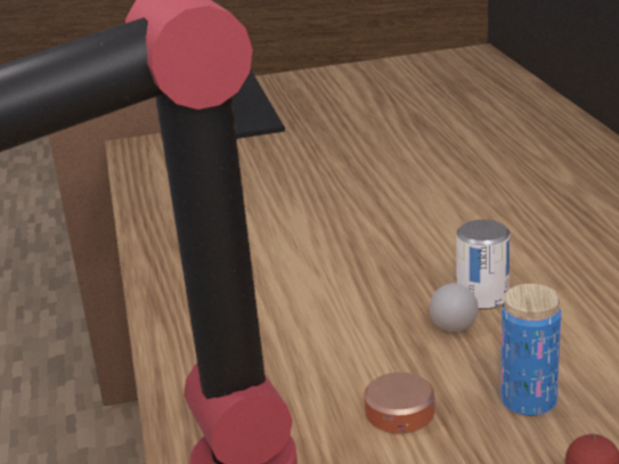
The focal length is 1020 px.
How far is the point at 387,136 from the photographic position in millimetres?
2060

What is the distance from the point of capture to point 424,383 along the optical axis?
1.24 metres

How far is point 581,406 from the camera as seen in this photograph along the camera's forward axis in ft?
4.05

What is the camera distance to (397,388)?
4.062 ft

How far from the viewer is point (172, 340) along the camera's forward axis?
4.716 feet

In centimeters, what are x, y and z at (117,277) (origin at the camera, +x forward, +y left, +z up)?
(229.3, 42.9, -10.2)

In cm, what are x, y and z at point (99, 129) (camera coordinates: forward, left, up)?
(213.7, 43.7, 21.4)

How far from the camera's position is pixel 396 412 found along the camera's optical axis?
119.9 cm

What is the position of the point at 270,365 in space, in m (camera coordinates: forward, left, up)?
(1.364, 0.052, -0.178)

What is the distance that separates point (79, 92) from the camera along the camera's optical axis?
0.88 metres

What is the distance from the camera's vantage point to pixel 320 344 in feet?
4.59

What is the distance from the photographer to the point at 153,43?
2.880ft
